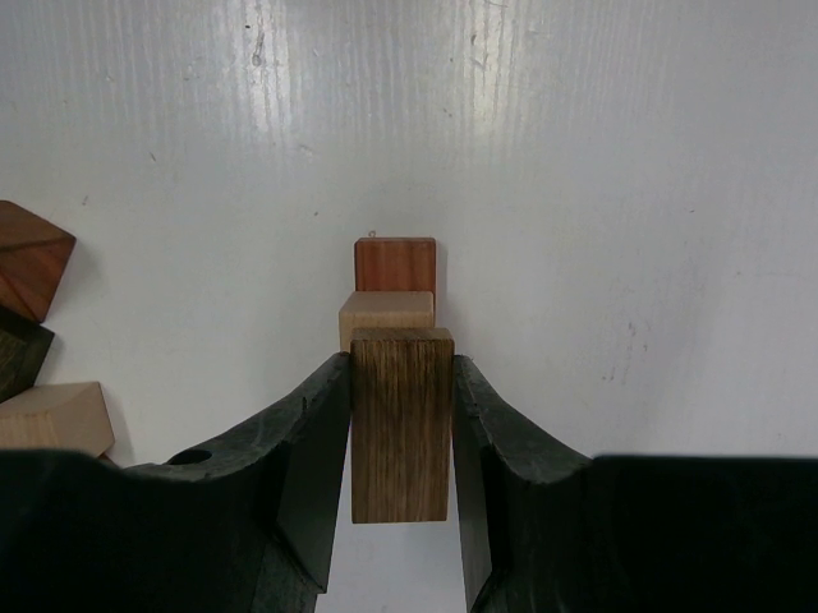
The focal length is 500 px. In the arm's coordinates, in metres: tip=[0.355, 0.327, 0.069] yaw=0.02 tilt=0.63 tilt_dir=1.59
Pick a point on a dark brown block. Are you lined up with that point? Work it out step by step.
Dark brown block: pixel (401, 364)
Spot straight below the gripper: (401, 366)
Gap right in the image ≈ 0.001 m
Gap up in the image ≈ 0.003 m
Image right, in the arm's axes = (cos(yaw), sin(yaw)) = (cos(0.02), sin(0.02)) = (1.000, 0.020)
Image up, in the arm's axes = (-sin(yaw), cos(yaw)) = (-0.020, 1.000)
Move = gap right × image right + gap up × image up = 0.001 × (1.000, 0.020) + 0.003 × (-0.020, 1.000) = (0.001, 0.003) m
New position = tip + move = (0.355, 0.327) + (0.001, 0.003) = (0.356, 0.330) m
Length of the move = √(0.001² + 0.003²) = 0.003 m
Lined up (within 0.02 m)? 0.003 < 0.02, so yes
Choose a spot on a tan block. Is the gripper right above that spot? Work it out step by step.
Tan block: pixel (367, 309)
Spot straight below the gripper: (401, 366)
Gap right in the image ≈ -0.011 m
Gap up in the image ≈ 0.013 m
Image right, in the arm's axes = (cos(yaw), sin(yaw)) = (cos(0.02), sin(0.02)) = (1.000, 0.020)
Image up, in the arm's axes = (-sin(yaw), cos(yaw)) = (-0.020, 1.000)
Move = gap right × image right + gap up × image up = -0.011 × (1.000, 0.020) + 0.013 × (-0.020, 1.000) = (-0.011, 0.013) m
New position = tip + move = (0.355, 0.327) + (-0.011, 0.013) = (0.344, 0.340) m
Length of the move = √((-0.011)² + 0.013²) = 0.017 m
Lined up (within 0.02 m)? 0.017 < 0.02, so yes
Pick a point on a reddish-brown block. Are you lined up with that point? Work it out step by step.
Reddish-brown block: pixel (390, 264)
Spot straight below the gripper: (401, 366)
Gap right in the image ≈ -0.006 m
Gap up in the image ≈ 0.023 m
Image right, in the arm's axes = (cos(yaw), sin(yaw)) = (cos(0.02), sin(0.02)) = (1.000, 0.020)
Image up, in the arm's axes = (-sin(yaw), cos(yaw)) = (-0.020, 1.000)
Move = gap right × image right + gap up × image up = -0.006 × (1.000, 0.020) + 0.023 × (-0.020, 1.000) = (-0.006, 0.023) m
New position = tip + move = (0.355, 0.327) + (-0.006, 0.023) = (0.349, 0.350) m
Length of the move = √((-0.006)² + 0.023²) = 0.024 m
Lined up (within 0.02 m)? 0.024 ≥ 0.02, so no
